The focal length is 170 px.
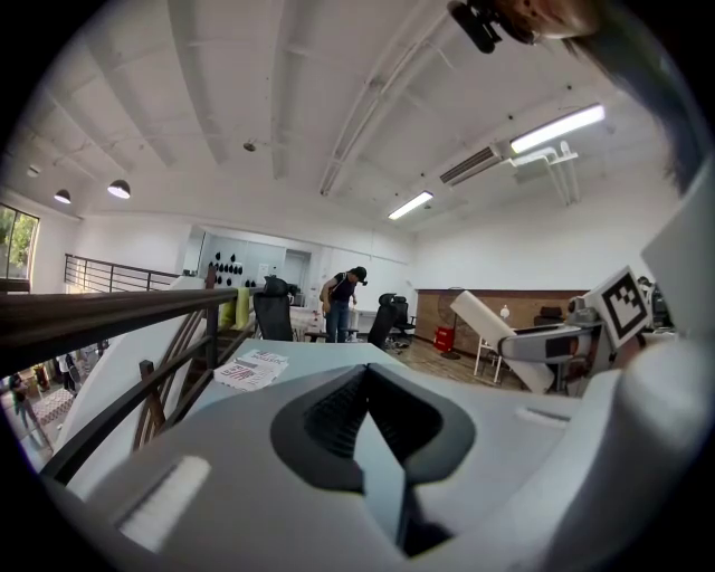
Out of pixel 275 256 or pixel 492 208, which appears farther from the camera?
pixel 275 256

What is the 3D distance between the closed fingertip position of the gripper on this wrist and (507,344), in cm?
16.9

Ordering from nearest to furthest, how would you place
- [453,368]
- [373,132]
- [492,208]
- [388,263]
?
[373,132]
[453,368]
[492,208]
[388,263]

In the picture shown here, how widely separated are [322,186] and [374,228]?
5.514 feet

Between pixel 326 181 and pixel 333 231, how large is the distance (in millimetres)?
1151

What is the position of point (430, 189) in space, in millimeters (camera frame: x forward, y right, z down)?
(2885, 1389, -1856)

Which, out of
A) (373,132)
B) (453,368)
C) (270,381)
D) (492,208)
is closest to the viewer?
(270,381)

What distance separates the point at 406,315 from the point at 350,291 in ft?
8.082

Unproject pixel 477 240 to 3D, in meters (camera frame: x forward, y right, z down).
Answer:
(3.018, 2.453, -0.904)

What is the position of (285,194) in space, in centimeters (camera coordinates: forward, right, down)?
(342.6, -170.8, -206.2)

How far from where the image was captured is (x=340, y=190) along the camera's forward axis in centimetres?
363.8

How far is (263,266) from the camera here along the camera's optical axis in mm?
4630

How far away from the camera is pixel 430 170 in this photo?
2.517m

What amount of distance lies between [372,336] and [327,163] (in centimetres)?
319.1

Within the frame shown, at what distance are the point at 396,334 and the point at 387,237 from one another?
2.584 metres

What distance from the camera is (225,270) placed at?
4.161m

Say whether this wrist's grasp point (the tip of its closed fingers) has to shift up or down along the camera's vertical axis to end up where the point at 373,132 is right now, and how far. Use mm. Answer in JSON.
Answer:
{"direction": "up", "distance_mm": 2184}

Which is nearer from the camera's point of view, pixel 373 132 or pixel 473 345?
pixel 373 132

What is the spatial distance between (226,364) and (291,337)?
1073mm

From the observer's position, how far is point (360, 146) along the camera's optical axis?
2.171m

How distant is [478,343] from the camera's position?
277.2 centimetres

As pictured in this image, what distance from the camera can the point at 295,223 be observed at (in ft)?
11.574

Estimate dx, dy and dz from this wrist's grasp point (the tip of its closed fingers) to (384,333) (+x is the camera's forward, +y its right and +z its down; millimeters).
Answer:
(1590, 256, 463)

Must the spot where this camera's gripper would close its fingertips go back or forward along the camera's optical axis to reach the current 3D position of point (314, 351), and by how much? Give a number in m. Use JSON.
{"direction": "forward", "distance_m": 0.734}

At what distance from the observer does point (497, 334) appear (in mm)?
165

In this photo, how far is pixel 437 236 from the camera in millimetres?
4027
